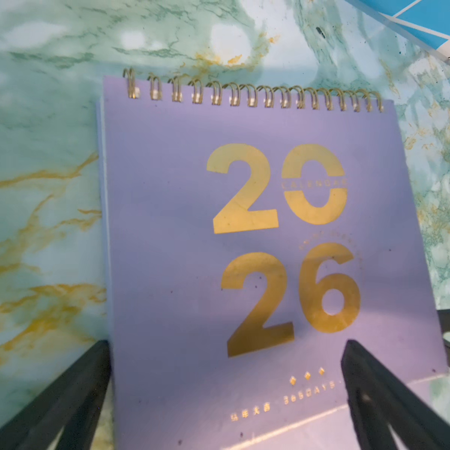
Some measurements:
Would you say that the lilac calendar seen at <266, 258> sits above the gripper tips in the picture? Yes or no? Yes
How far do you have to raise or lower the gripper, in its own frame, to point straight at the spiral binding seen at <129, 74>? Up: 0.088 m
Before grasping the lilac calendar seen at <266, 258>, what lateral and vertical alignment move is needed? Right: 0.020 m, up: 0.019 m
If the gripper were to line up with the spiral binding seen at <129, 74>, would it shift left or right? Left
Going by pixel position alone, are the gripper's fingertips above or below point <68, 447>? Above
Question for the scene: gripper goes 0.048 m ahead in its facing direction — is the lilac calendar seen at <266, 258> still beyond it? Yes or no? No
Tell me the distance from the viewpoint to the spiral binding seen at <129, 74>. 0.109 m
